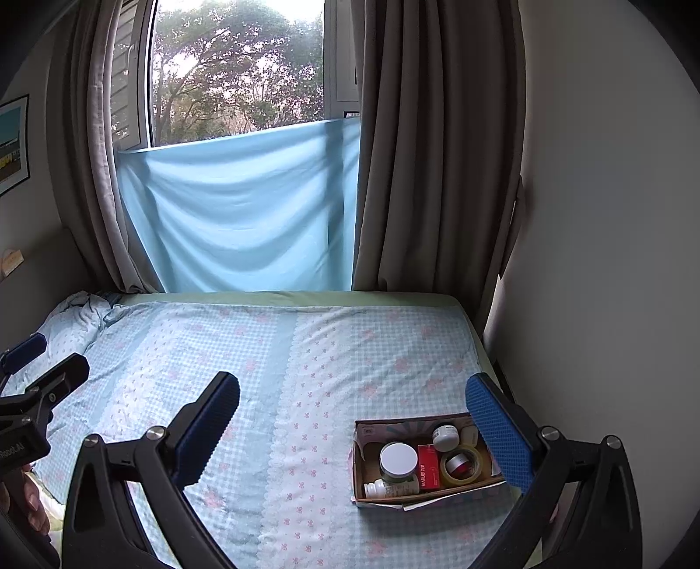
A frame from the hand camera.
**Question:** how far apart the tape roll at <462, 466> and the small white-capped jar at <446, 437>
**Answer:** About 7.9 centimeters apart.

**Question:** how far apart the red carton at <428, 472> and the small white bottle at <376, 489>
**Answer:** About 11.0 centimeters apart.

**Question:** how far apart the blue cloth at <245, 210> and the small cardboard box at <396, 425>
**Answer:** About 98.1 centimeters apart.

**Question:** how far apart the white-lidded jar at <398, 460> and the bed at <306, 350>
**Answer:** About 43.5 centimeters apart.

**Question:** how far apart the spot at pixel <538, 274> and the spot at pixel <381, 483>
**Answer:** About 70.9 centimeters apart.

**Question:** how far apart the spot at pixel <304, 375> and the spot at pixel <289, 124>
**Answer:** About 90.0 centimeters apart.

